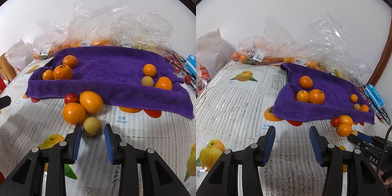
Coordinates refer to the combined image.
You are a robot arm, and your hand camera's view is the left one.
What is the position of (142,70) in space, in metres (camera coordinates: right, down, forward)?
(0.110, -0.069, 0.202)

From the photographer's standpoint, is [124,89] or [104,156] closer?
[104,156]

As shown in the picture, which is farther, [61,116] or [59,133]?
[61,116]

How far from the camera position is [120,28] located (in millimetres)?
249

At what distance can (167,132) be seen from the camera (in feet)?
0.364

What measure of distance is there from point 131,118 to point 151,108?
4.3 centimetres

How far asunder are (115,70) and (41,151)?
0.719 ft

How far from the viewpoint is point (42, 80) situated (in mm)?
158

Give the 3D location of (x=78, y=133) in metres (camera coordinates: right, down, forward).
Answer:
(-0.021, 0.039, 0.095)

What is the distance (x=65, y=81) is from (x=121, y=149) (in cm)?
13.1

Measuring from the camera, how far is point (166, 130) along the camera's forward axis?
11.3 cm

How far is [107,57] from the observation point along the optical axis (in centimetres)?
28.4

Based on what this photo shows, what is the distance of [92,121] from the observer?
4.47 inches

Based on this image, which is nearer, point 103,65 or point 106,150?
point 106,150

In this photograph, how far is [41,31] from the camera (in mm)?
394

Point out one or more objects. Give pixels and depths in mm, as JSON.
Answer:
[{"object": "small yellow fruit", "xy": [92, 126], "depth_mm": 110}, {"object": "red fruit", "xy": [71, 98], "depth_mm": 146}, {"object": "purple towel", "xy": [110, 70], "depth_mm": 221}]

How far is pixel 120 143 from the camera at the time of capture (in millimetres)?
76

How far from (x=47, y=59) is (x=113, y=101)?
1.186 ft
